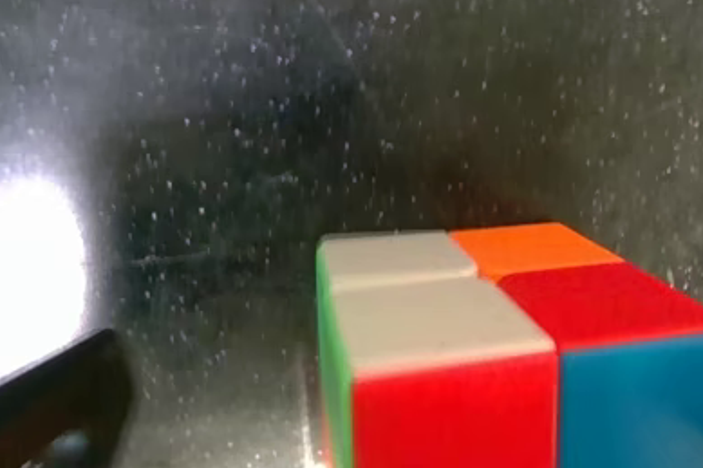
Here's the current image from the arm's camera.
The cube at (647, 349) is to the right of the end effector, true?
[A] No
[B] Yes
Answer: B
